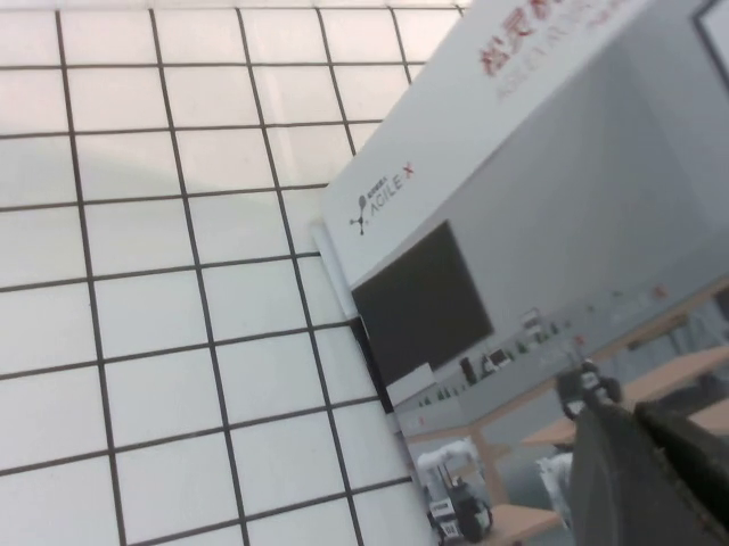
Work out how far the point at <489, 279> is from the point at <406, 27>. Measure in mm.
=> Estimated: 260 millimeters.
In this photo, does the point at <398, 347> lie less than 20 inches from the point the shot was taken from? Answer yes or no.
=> yes
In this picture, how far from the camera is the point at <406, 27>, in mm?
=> I'd estimate 485 millimeters.
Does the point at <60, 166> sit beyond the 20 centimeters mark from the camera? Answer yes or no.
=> yes
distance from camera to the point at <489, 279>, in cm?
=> It's roughly 30 centimeters from the lens.
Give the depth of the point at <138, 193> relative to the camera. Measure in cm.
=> Roughly 38 centimeters from the viewpoint.
